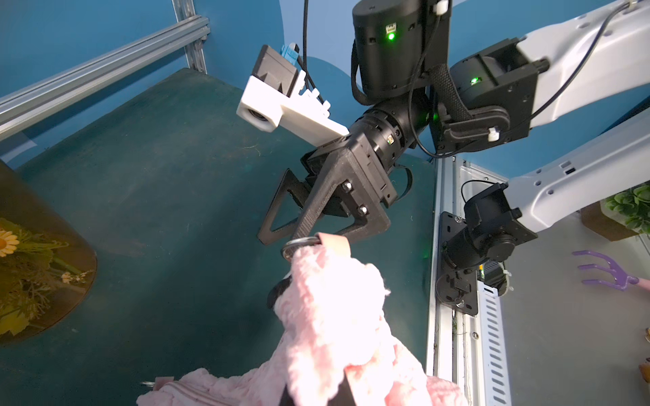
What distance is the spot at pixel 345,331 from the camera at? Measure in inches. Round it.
3
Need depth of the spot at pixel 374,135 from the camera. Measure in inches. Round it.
8
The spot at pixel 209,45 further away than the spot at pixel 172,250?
yes
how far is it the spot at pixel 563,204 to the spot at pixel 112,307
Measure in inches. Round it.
23
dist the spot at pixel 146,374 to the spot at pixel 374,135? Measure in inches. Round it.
14
